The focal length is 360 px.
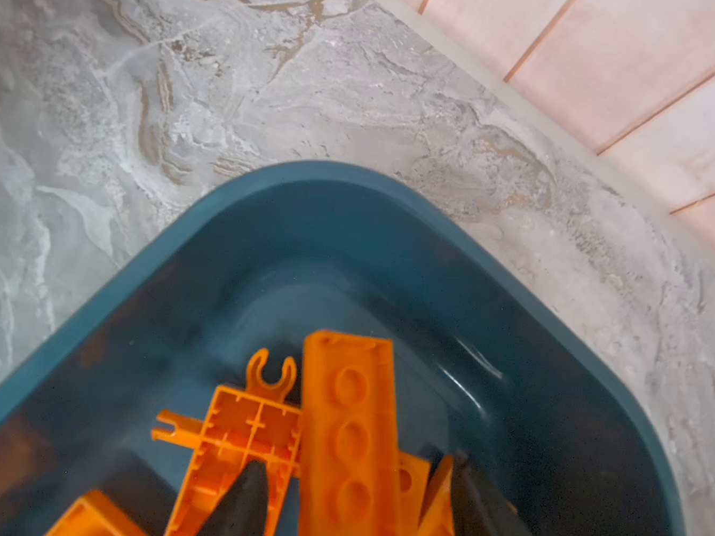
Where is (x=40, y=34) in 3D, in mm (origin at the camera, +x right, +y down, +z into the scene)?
(-139, -96, 156)

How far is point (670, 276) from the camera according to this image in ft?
0.68

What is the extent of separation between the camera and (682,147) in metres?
0.21

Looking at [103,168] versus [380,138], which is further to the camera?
[380,138]

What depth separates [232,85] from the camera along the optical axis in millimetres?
171

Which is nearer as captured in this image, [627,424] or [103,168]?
[627,424]

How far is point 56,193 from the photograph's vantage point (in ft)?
0.47

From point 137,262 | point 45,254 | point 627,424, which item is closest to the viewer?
point 137,262

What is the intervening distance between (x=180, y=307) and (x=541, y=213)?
7.14 inches

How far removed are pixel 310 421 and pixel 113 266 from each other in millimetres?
98

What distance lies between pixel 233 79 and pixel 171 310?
11.8 cm

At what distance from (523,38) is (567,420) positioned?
7.92 inches

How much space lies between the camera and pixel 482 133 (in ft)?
0.65

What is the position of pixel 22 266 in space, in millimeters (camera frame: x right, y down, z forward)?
(-127, 0, 133)

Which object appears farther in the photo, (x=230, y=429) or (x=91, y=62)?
(x=91, y=62)

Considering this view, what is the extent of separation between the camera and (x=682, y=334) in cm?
20.1

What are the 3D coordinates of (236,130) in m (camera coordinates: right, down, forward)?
(-0.056, -0.060, 0.166)

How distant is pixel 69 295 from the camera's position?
0.443 feet

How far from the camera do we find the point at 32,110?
0.15 m

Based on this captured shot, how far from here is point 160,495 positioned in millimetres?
126

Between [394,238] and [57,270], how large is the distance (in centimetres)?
12.9

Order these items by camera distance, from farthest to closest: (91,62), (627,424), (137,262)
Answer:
(91,62)
(627,424)
(137,262)
